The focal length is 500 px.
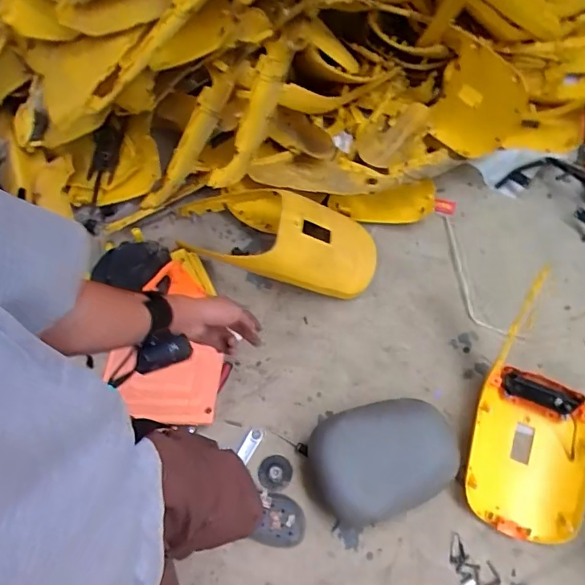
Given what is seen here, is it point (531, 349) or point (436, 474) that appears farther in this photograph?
point (531, 349)

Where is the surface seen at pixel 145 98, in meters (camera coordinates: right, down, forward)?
(-0.403, -0.530, 1.354)

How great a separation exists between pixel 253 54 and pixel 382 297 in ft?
2.449

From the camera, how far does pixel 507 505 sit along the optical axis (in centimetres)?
120.8

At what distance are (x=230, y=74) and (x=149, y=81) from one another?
0.704 feet

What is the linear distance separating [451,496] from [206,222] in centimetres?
100.3

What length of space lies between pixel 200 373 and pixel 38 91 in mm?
949

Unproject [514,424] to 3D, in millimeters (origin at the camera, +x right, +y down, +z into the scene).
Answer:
(575, 342, 1281)

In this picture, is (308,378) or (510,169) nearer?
(308,378)

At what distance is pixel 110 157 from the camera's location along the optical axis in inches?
59.90

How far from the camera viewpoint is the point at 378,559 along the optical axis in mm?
1172

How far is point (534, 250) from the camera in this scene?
1464mm

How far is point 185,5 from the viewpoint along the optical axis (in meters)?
1.232

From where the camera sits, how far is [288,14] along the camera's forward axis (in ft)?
4.206

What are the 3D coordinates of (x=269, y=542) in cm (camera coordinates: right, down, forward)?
(-5.5, 59.7, 118.2)

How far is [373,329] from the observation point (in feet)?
4.582

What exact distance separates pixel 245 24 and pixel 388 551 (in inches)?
52.69

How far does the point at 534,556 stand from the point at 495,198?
990 millimetres

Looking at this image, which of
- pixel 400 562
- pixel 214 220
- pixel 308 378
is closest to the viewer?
pixel 400 562

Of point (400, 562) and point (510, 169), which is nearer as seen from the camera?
point (400, 562)

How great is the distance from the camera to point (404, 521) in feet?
3.922

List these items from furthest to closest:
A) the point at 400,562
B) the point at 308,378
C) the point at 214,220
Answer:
the point at 214,220, the point at 308,378, the point at 400,562

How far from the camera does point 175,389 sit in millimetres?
1282
